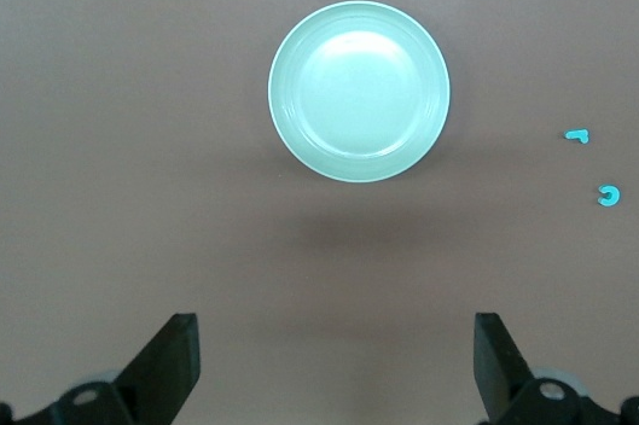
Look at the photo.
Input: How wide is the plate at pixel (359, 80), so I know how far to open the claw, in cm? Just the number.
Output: 19.8
